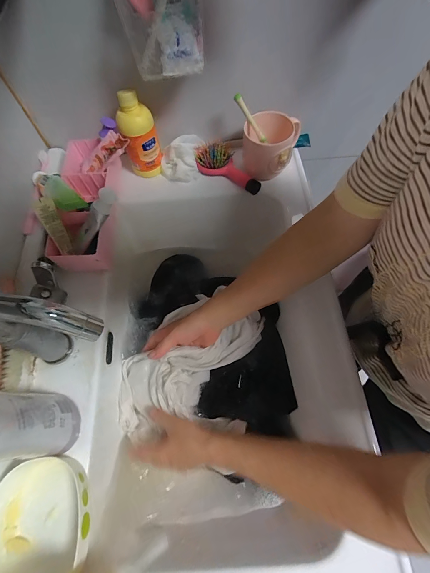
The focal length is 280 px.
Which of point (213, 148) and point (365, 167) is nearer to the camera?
point (365, 167)

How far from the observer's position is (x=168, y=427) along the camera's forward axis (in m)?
0.401

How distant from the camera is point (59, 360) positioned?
421mm

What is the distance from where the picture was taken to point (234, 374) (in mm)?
495

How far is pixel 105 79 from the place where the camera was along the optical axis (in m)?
0.499

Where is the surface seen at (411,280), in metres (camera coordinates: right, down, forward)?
(0.172, -0.005, 0.246)

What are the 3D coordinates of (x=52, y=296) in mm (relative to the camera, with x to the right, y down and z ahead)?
(-221, 13, 385)

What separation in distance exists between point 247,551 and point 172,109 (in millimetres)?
683

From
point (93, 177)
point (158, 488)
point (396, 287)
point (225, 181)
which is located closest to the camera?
point (396, 287)

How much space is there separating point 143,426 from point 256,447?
0.212m

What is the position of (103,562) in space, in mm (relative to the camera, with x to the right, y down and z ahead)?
(-128, 317, 324)

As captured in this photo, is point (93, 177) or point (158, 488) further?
point (93, 177)

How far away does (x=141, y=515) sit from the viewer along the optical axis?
0.394 meters

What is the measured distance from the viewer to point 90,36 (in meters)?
0.432

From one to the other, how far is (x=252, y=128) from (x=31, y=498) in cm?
63.1

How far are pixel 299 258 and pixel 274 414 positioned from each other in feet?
0.871

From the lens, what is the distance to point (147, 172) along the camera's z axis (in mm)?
550

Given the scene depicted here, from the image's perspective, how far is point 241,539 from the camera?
0.354 m

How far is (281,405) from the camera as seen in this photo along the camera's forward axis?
0.470 m

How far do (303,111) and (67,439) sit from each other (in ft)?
2.132

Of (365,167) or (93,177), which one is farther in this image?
(93,177)

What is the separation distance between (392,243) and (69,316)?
0.302 metres

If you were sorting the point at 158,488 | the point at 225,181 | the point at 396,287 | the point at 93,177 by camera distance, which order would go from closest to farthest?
the point at 396,287 < the point at 158,488 < the point at 93,177 < the point at 225,181
